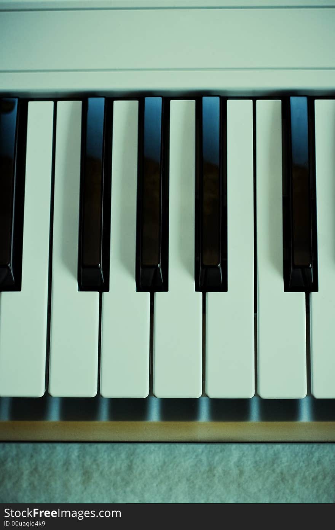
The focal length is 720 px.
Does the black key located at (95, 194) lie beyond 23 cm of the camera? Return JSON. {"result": true}
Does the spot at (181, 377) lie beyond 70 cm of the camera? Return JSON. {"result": false}
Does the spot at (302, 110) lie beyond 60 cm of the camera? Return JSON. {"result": false}
